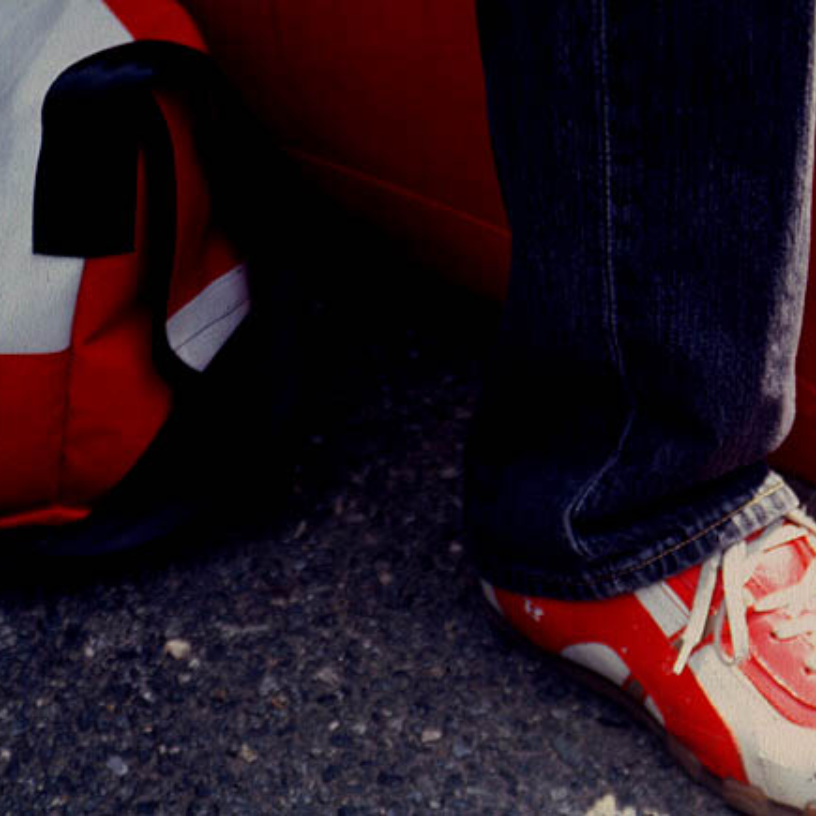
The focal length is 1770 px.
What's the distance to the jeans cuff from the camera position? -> 96.7 centimeters
